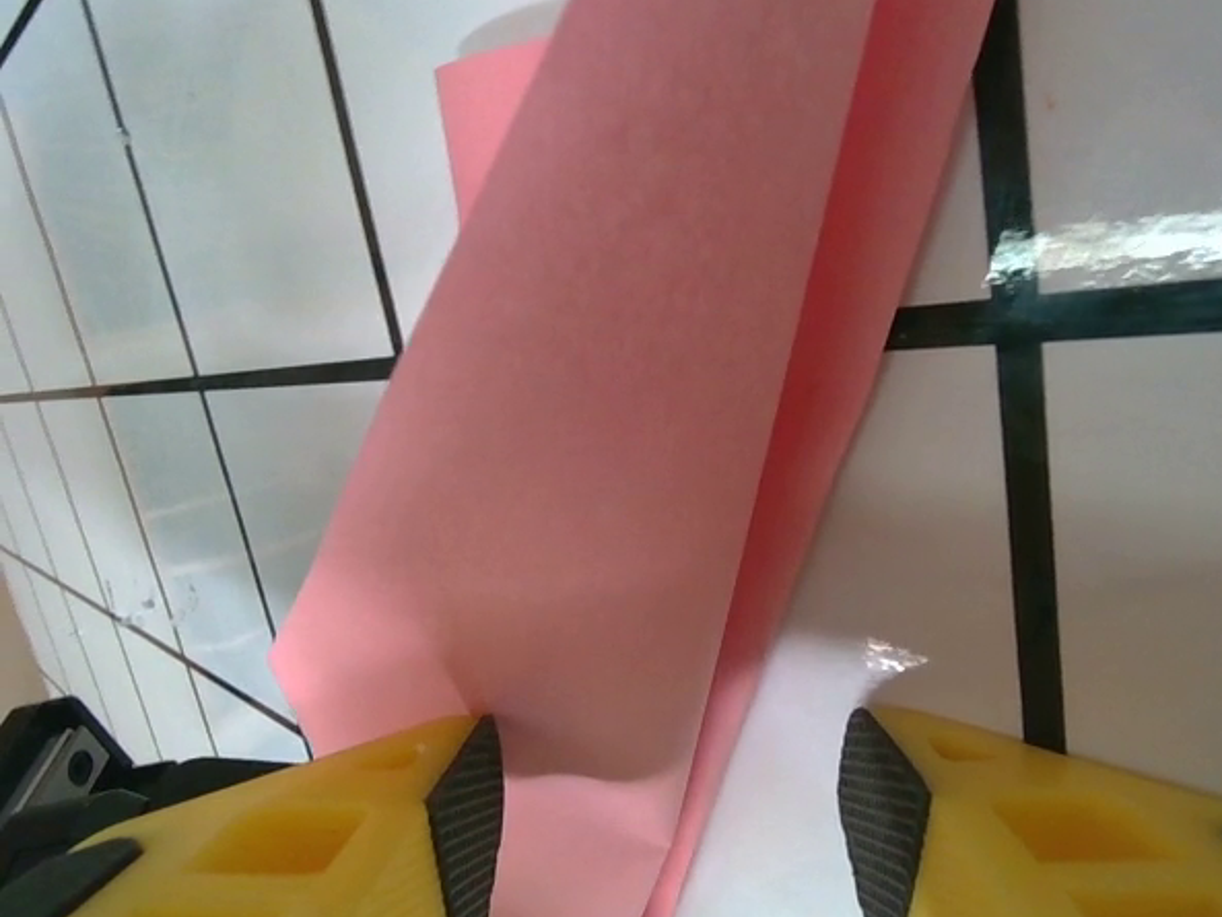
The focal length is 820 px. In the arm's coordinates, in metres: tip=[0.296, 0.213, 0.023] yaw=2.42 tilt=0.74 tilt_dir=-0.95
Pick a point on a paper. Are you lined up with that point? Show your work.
Paper: at (639, 363)
Spot straight below the gripper: (694, 740)
Offset right in the picture ≈ -0.001 m
Offset up in the picture ≈ 0.045 m
Picture right, in the arm's axes = (cos(yaw), sin(yaw)) = (cos(2.42), sin(2.42)) = (-0.751, 0.661)
Picture up, in the arm's axes = (-sin(yaw), cos(yaw)) = (-0.661, -0.751)
Move = offset right × picture right + offset up × picture up = -0.001 × (-0.751, 0.661) + 0.045 × (-0.661, -0.751) = (-0.029, -0.034) m
New position = tip + move = (0.296, 0.213) + (-0.029, -0.034) = (0.267, 0.179) m
Length of the move = √((-0.029)² + (-0.034)²) = 0.045 m
Lined up (within 0.02 m)? 0.045 ≥ 0.02, so no
